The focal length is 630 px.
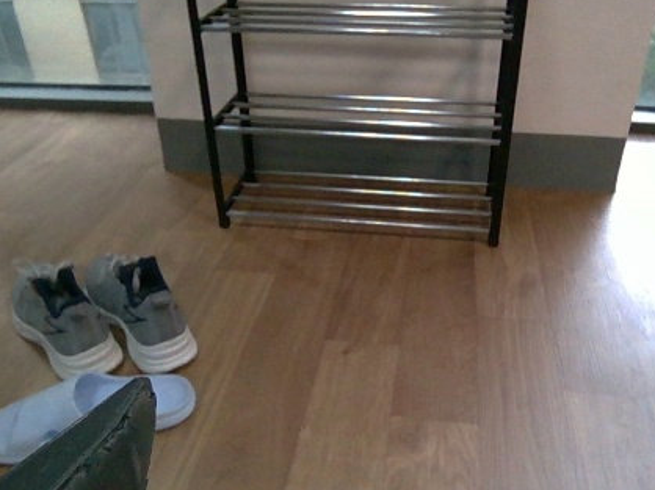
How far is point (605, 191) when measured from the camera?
128.6 centimetres

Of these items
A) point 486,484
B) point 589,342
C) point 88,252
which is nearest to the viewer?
point 486,484

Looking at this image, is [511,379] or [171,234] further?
[171,234]

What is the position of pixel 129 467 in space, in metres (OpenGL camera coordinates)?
(-0.028, -0.032, -0.090)

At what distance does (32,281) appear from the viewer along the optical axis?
912mm

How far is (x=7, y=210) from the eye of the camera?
130.1cm

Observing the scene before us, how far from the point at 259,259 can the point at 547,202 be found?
596 mm

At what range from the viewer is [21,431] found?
76.0 cm

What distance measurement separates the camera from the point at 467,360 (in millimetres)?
855

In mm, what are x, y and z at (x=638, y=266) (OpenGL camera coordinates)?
(534, -38, -1038)

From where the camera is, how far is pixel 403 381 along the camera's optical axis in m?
0.828

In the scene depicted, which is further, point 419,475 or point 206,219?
point 206,219

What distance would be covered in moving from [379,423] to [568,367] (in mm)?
279

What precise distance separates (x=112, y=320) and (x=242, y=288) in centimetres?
21.8

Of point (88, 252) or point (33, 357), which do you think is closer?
point (33, 357)

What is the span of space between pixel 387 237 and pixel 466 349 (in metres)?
0.334

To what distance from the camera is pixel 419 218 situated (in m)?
1.211

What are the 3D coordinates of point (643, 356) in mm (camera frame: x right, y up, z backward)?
(444, -156, -845)

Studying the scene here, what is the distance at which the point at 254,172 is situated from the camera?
137.6 centimetres

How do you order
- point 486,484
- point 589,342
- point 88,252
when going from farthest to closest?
point 88,252 > point 589,342 > point 486,484

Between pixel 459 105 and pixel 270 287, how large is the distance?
0.535m

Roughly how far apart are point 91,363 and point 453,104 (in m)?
0.813

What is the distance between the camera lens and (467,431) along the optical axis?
0.746m
